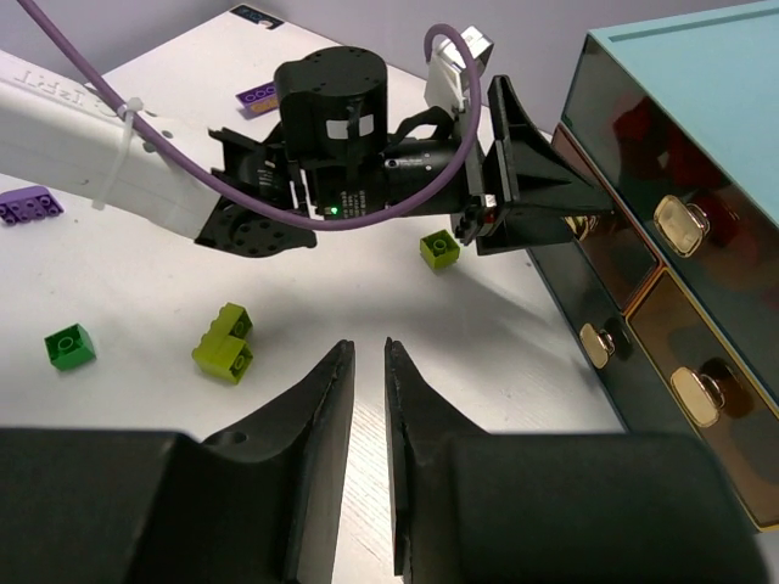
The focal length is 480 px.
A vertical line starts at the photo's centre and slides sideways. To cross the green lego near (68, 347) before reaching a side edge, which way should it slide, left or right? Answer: left
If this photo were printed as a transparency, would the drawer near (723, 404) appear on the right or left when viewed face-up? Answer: right
